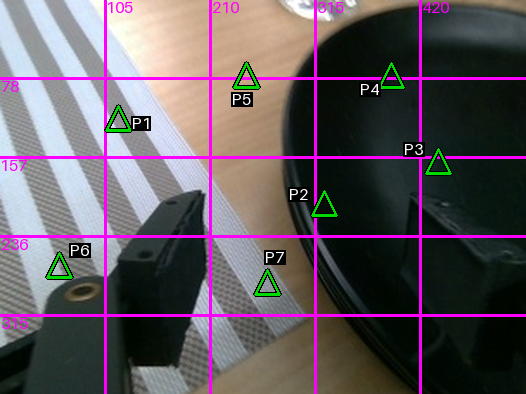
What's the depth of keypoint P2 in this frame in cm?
Approx. 13.4 centimetres
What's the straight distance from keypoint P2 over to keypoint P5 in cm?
Approx. 11.8 centimetres
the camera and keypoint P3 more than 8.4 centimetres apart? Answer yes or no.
Yes
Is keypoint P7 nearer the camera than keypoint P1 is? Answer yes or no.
Yes
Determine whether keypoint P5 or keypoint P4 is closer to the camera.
Keypoint P4
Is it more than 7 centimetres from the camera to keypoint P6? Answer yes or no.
Yes
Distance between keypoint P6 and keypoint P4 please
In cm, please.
Approx. 16.9 centimetres
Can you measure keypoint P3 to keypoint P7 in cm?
Approx. 9.8 centimetres
